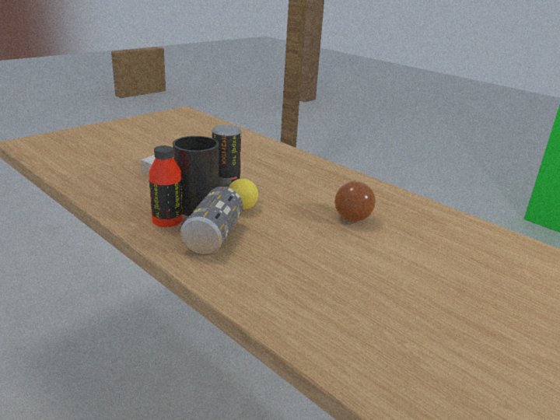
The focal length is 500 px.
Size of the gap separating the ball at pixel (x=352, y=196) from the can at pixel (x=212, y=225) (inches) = 6.4
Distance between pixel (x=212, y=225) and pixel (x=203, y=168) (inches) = 5.5
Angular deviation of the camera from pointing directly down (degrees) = 63
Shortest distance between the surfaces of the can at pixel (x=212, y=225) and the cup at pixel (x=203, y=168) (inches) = 0.4
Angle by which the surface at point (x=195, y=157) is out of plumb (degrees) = 0
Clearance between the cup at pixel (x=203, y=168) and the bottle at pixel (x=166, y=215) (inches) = 0.2
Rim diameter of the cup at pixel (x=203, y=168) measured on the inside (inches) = 2.8
